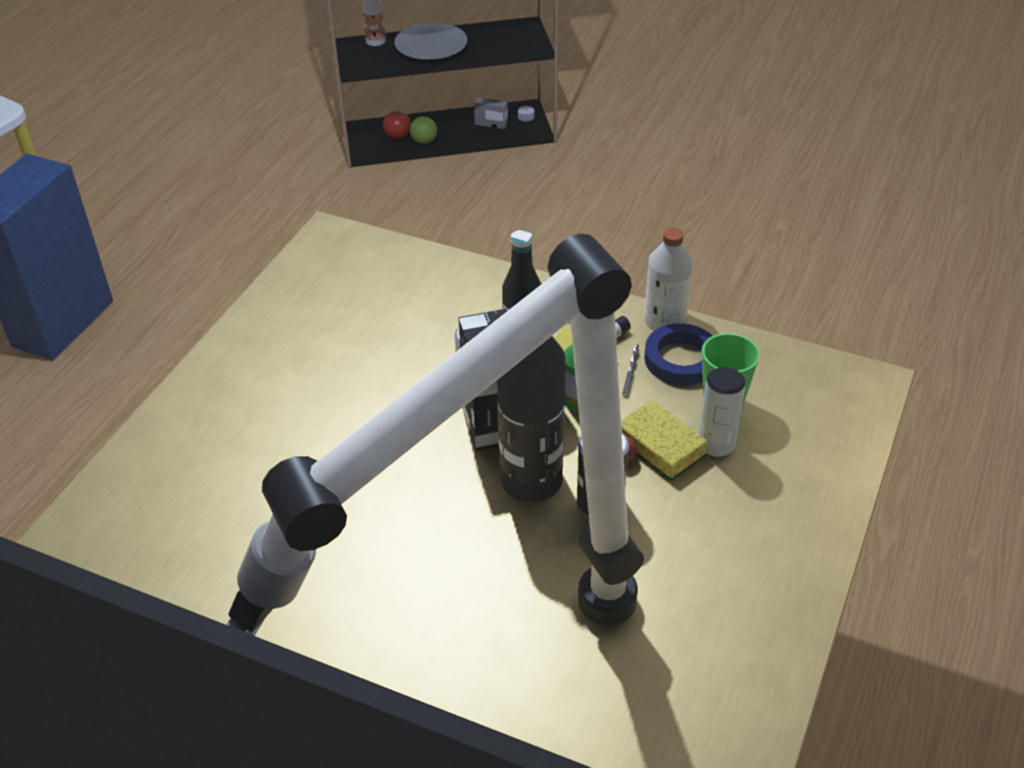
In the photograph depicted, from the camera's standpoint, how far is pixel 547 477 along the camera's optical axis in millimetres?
1683

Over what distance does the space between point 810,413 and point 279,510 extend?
990mm

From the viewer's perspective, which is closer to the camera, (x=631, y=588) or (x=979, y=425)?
(x=631, y=588)

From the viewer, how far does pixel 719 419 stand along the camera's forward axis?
67.21 inches

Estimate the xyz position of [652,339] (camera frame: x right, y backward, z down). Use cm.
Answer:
(21.6, -190.8, -6.8)

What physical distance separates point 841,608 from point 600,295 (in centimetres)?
64.9

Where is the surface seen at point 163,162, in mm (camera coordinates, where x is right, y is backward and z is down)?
(-950, -3382, -604)

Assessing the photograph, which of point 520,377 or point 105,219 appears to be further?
point 105,219

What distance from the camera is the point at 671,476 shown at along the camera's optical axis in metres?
1.727

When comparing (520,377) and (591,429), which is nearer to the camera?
(591,429)

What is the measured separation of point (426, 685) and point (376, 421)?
1.714ft

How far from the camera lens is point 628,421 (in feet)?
5.811

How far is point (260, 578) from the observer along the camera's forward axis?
113.6cm

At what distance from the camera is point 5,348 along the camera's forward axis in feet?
9.371

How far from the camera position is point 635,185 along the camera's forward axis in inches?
128.89

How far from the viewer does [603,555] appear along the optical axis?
4.870ft

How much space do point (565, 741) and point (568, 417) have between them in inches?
20.70
